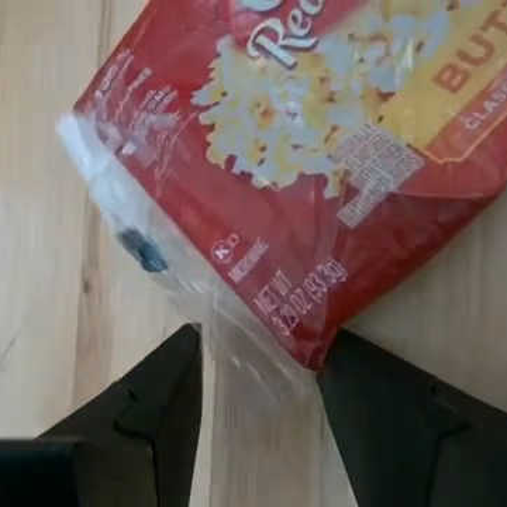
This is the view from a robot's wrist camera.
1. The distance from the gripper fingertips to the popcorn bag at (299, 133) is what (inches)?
2 in.
